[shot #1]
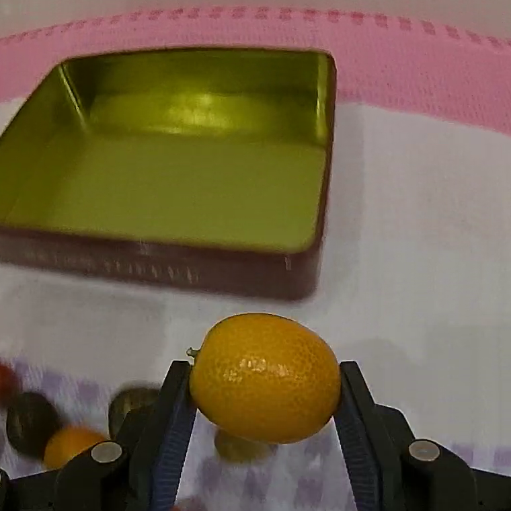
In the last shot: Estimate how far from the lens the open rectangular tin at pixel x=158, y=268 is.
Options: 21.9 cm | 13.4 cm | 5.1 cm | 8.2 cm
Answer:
21.9 cm
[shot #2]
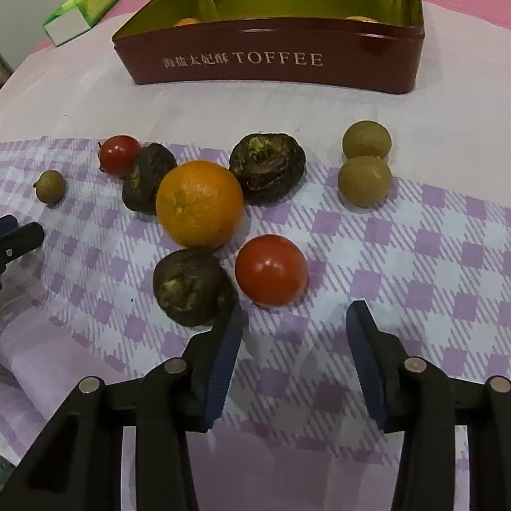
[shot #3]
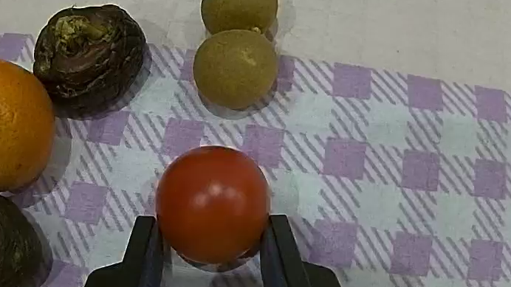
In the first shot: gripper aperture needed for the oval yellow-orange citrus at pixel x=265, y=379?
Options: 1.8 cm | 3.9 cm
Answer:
3.9 cm
